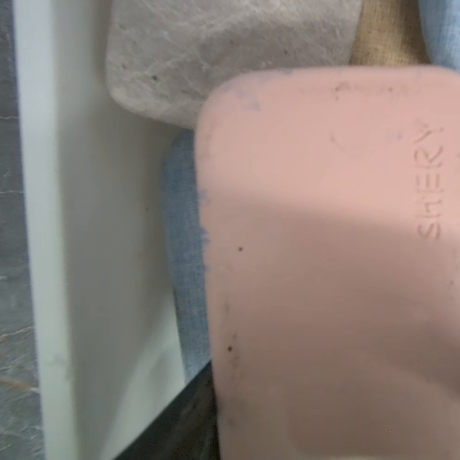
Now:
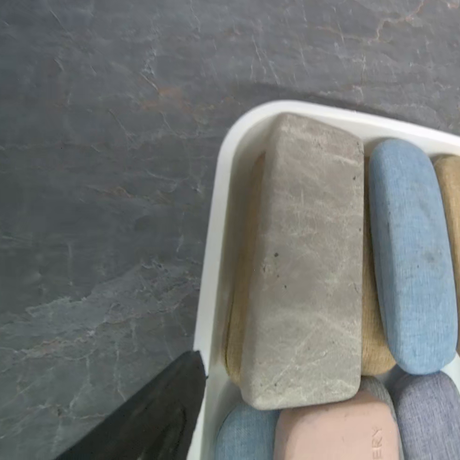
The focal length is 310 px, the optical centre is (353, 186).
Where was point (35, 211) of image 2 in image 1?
out of view
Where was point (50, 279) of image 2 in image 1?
out of view
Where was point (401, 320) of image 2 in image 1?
out of view
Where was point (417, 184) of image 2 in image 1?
out of view
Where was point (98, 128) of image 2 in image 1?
out of view
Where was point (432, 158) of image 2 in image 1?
out of view
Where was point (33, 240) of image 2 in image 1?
out of view
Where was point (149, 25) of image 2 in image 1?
out of view
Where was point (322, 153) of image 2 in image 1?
out of view
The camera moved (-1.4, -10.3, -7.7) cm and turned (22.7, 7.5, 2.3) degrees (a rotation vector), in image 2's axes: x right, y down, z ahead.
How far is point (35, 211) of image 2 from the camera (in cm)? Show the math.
Same point in image 1: out of view, so can't triangulate
Estimated depth ≈ 20.1 cm
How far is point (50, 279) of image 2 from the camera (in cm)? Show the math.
Same point in image 1: out of view, so can't triangulate
Estimated depth ≈ 19.4 cm
